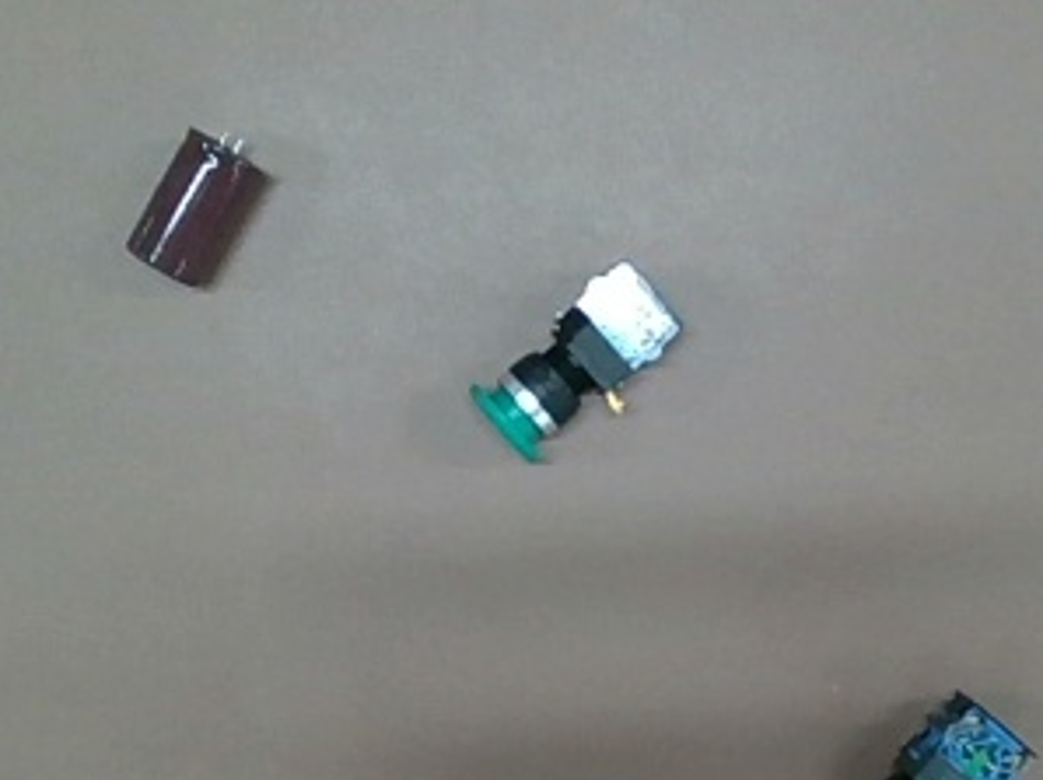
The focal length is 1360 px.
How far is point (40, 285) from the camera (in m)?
0.520
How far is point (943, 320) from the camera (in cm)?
52.5
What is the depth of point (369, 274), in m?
0.520
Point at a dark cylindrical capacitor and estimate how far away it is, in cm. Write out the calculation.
Position in the image: (197, 211)
Opposite edges: (165, 270), (235, 141)
Size in the image = √((235 - 165)² + (270 - 141)²) = 147 px
Actual size ≈ 5.3 cm
Distance from the camera = focal length · actual size / size in the image = 1360 · 5.3 / 147 = 49.0 cm
